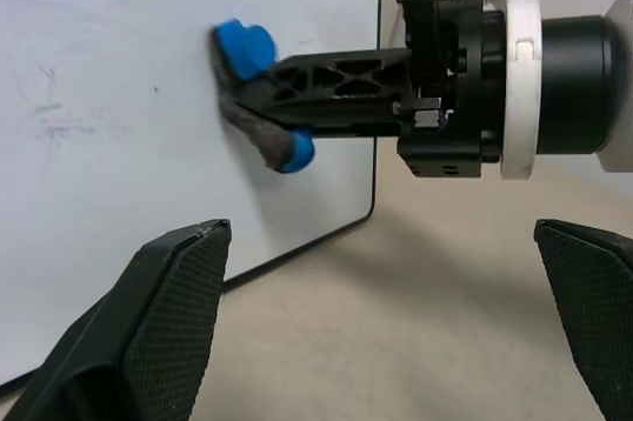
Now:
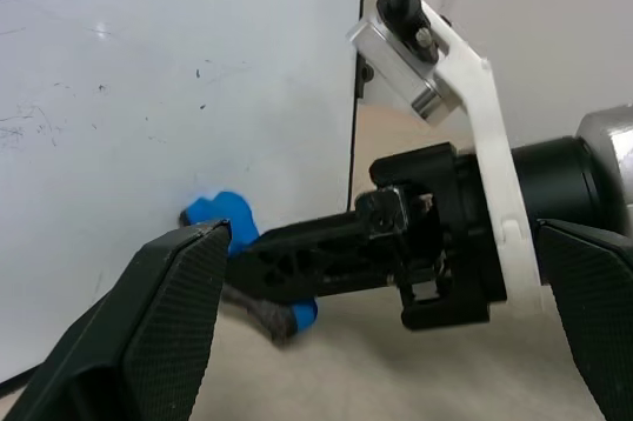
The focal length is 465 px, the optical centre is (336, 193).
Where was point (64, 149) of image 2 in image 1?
[127, 146]
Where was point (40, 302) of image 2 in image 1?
[104, 282]
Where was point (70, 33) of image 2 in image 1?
[135, 43]
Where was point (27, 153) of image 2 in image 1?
[98, 149]
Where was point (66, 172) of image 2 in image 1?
[128, 166]
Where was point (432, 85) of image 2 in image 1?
moved
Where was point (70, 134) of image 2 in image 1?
[132, 133]
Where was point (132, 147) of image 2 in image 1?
[183, 145]
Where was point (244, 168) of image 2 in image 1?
hidden
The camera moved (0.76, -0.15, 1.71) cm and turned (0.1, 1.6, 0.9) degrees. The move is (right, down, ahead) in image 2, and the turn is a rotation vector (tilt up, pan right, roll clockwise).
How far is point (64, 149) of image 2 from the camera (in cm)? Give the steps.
Same point in image 1: (127, 146)
Lens distortion: small
Corrected for the turn = (127, 146) rotated by (-0.1, -1.6, -0.9) degrees = (111, 150)
Disparity in x = 111 − 64 = 47 px
Pixels from centre = 111 − 336 = -225 px
Depth = (focal length × move right − pixels from centre × move ahead) ÷ disparity = (465 × 0.76 − (-225) × 1.71) ÷ 47 = (353.4 − (-384.75)) ÷ 47 = 738.15 ÷ 47 = 15.7 cm
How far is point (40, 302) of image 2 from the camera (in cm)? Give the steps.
Same point in image 1: (104, 282)
Lens distortion: small
Corrected for the turn = (104, 282) rotated by (-0.1, -1.6, -0.9) degrees = (89, 288)
Disparity in x = 89 − 40 = 49 px
Pixels from centre = 89 − 336 = -247 px
Depth = (focal length × move right − pixels from centre × move ahead) ÷ disparity = (465 × 0.76 − (-247) × 1.71) ÷ 49 = (353.4 − (-422.37)) ÷ 49 = 775.77 ÷ 49 = 15.8 cm
